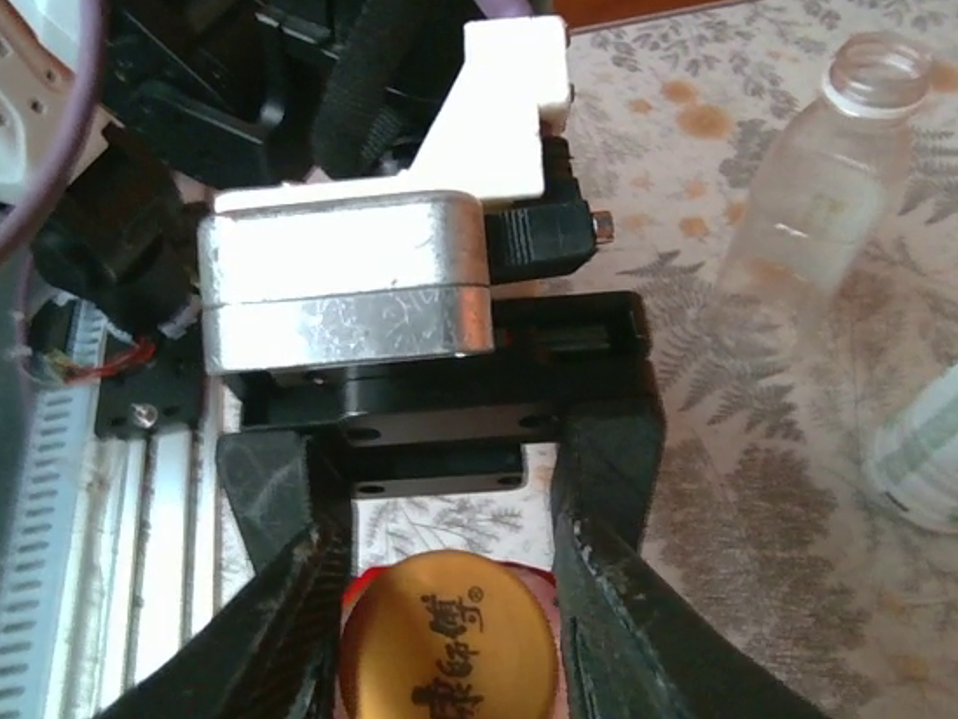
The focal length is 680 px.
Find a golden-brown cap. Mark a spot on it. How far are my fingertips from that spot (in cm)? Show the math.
Where the fingertips would meet: pixel (451, 549), depth: about 9.6 cm
Golden-brown cap: pixel (447, 643), depth: about 8.5 cm
Ahead = object depth - fingertip depth = 8.5 - 9.6 = -1.1 cm
Right of the fingertips: about -0.1 cm
Down from the fingertips: about 0.8 cm
Straight-line distance = sqrt(ahead^2 + right^2 + down^2) = sqrt((-1.1)^2 + (-0.1)^2 + 0.8^2) = 1.4 cm
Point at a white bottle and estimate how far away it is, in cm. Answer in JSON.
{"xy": [929, 463], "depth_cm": 32.1}
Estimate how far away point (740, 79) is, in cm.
57.5
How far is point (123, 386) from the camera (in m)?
0.445
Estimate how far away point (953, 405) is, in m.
0.298
